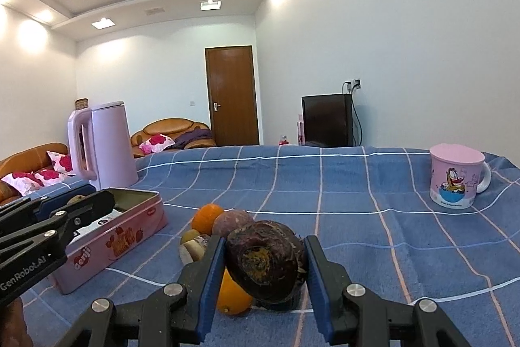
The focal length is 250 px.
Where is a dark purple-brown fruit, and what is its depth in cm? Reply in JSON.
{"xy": [266, 259], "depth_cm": 10.1}
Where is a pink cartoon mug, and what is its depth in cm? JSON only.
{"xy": [457, 166], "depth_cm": 28.1}
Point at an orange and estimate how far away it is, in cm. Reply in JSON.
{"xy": [206, 216], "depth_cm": 28.2}
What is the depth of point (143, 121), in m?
4.00
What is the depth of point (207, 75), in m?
4.14
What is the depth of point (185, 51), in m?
3.92
